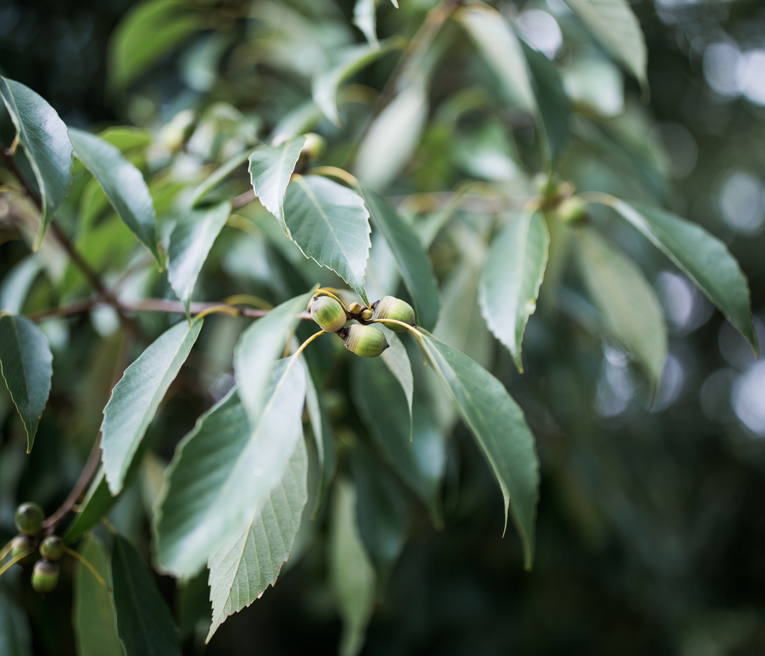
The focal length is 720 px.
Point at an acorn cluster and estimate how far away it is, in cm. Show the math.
Location: (362, 318)
Edges: (313, 318), (415, 325)
Apparent size = √((415 - 313)² + (325 - 318)²) = 102 px
Physical size ≈ 3.6 cm
Depth = focal length · physical size / apparent size = 720 · 3.6 / 102 = 25.4 cm
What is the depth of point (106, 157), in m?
0.30
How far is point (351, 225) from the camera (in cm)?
26.3
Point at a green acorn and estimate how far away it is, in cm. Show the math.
Location: (365, 340)
Edges: (345, 335), (389, 345)
Apparent size = √((389 - 345)² + (345 - 335)²) = 45 px
Physical size ≈ 1.5 cm
Depth = focal length · physical size / apparent size = 720 · 1.5 / 45 = 24.0 cm
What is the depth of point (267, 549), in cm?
25.2
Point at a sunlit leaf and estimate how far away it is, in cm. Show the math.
Location: (494, 433)
Edges: (427, 334), (531, 564)
Apparent size = √((531 - 427)² + (564 - 334)²) = 252 px
Physical size ≈ 8.8 cm
Depth = focal length · physical size / apparent size = 720 · 8.8 / 252 = 25.1 cm
